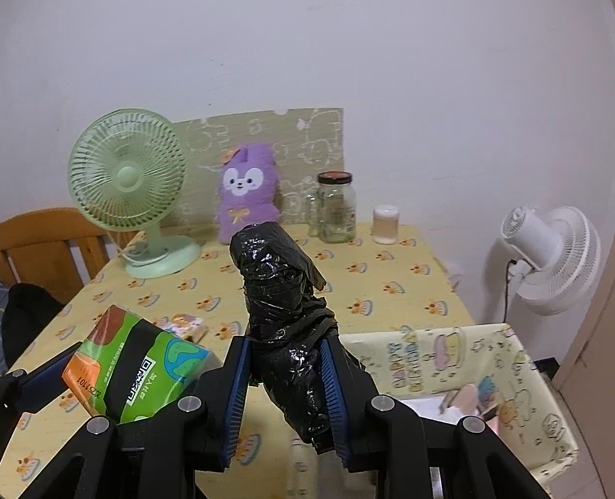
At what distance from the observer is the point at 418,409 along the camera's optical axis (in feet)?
0.824

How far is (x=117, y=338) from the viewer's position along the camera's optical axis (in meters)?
0.122

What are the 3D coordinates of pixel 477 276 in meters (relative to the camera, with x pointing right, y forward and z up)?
(0.507, 0.802, -0.072)

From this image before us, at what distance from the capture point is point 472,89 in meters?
0.586

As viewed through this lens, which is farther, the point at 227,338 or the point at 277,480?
the point at 227,338

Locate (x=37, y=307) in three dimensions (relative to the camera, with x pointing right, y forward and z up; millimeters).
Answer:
(-805, 630, -161)

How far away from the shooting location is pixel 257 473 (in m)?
0.211

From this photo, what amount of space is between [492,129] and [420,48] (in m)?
0.267

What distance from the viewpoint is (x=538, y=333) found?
911 mm

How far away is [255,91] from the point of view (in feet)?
2.002

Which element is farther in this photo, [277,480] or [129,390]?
[277,480]

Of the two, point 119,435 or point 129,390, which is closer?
point 119,435

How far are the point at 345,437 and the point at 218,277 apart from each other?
1.597ft

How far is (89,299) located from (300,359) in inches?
21.40

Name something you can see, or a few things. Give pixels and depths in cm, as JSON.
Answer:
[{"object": "crumpled black plastic bag roll", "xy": [287, 324], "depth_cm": 11.7}]

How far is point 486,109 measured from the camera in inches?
23.77

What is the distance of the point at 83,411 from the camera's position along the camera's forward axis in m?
0.246

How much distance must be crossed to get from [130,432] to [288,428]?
0.233 meters
